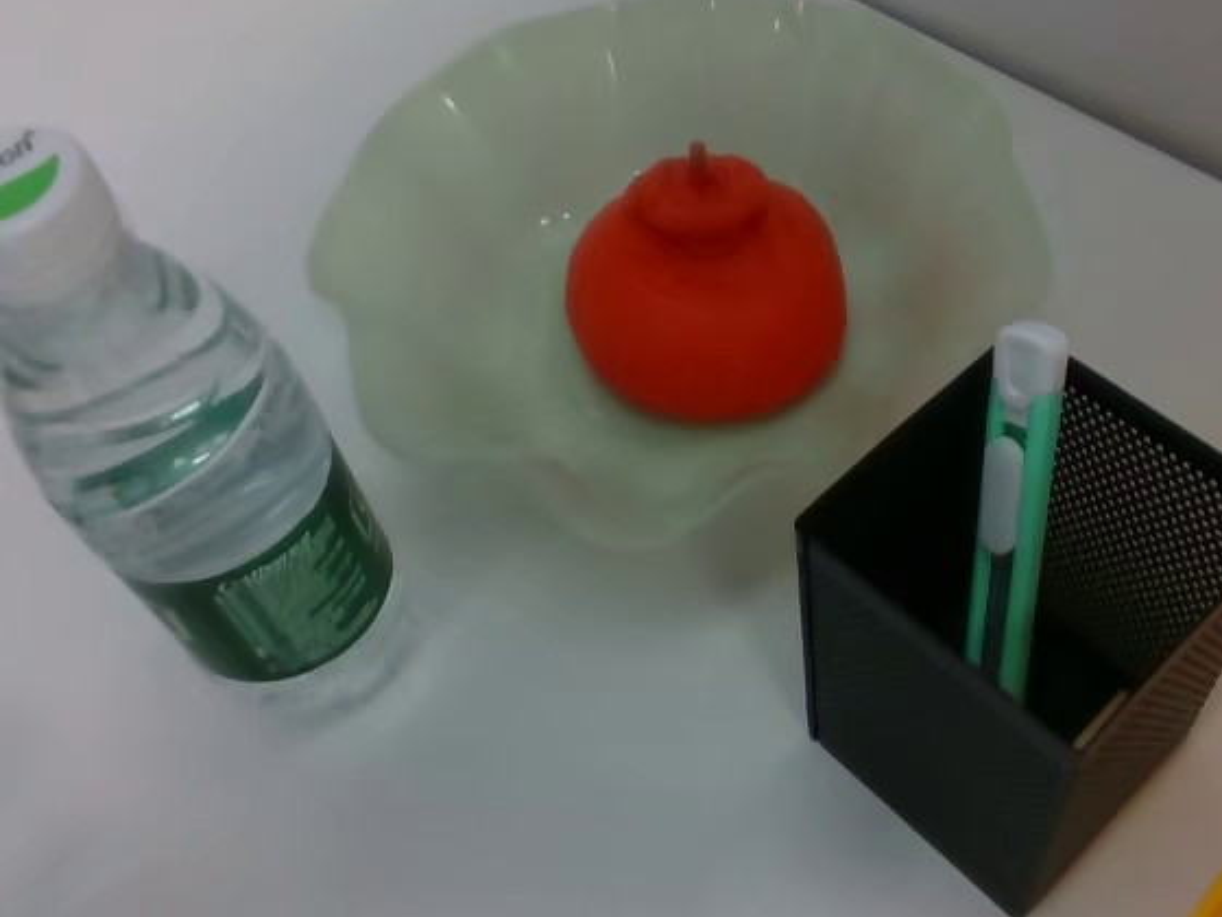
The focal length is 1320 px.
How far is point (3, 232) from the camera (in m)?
0.235
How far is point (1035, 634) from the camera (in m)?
0.363
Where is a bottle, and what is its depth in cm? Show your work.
Position in the image: (188, 487)
Edges: (64, 521), (266, 328)
Size in pixels = sqrt((266 - 64)**2 + (521 - 328)**2) = 279 px
Physical size ~ 5.9 cm
Depth = focal length * physical size / size in pixels = 1320 * 5.9 / 279 = 27.9 cm
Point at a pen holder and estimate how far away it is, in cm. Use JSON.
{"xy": [1050, 813], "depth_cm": 26.6}
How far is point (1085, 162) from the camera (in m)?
0.475
